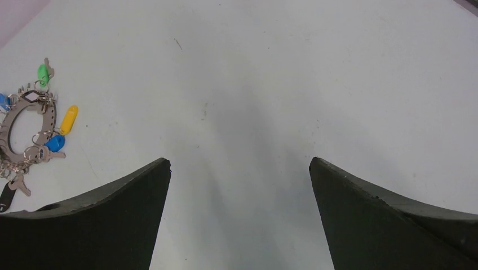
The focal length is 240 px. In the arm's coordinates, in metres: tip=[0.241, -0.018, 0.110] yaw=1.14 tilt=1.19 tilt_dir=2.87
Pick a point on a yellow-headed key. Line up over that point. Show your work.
Yellow-headed key: pixel (69, 119)
Spot straight below the gripper: (279, 178)
Error right in the image: about -0.317 m
Error up in the image: about 0.099 m
Image right, in the arm's axes = (cos(yaw), sin(yaw)) = (cos(1.14), sin(1.14)) = (0.418, 0.909)
Image up, in the arm's axes = (-sin(yaw), cos(yaw)) = (-0.909, 0.418)
Move = error right * image right + error up * image up = -0.317 * (0.418, 0.909) + 0.099 * (-0.909, 0.418) = (-0.222, -0.247) m
Goal = tip + move = (0.241, -0.018) + (-0.222, -0.247) = (0.019, -0.265) m
Length of the move = sqrt((-0.222)^2 + (-0.247)^2) = 0.332 m
Already lined up (within 0.02 m)? 0.332 >= 0.02, so no
